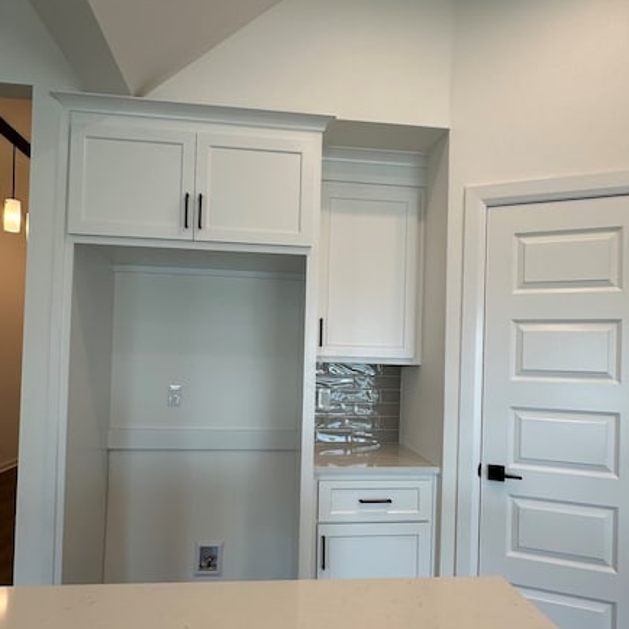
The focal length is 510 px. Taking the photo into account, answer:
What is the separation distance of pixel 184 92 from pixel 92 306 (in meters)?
0.96

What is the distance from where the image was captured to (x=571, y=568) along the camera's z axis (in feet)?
6.28

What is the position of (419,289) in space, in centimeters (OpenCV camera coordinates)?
(51, -12, 249)

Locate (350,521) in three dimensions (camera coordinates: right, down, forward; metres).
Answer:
(0.15, 0.86, 2.07)

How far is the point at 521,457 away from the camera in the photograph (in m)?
2.02

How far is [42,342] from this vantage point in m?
1.94

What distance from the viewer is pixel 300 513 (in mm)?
2015

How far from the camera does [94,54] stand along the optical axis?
1769mm

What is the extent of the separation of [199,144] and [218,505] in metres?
1.64

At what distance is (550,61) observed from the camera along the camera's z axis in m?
2.14

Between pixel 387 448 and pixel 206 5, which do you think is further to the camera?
pixel 387 448

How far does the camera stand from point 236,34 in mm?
2170

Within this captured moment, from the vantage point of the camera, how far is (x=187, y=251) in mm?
2191

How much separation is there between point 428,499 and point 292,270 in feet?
4.04

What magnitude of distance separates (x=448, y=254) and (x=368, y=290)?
0.44 meters

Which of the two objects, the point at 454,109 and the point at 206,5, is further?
the point at 454,109

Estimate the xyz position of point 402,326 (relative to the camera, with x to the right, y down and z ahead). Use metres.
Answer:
(0.42, 0.07, 2.47)

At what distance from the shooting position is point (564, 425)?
1.97 metres

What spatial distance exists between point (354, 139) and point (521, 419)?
1.42 meters

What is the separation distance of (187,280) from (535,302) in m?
1.58
